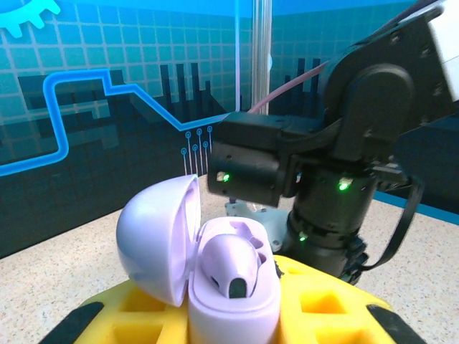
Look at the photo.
Question: From the camera's view, which side of the lid faces away from the earbud located at (230, 259), right or left, so a sideways reach there won't hit the earbud located at (230, 259)? Return JSON.
Answer: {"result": "left"}

Question: Someone sees this photo reflected in a mirror. Which half, right or left, should they look at to find the lid? Return JSON.
Answer: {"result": "right"}

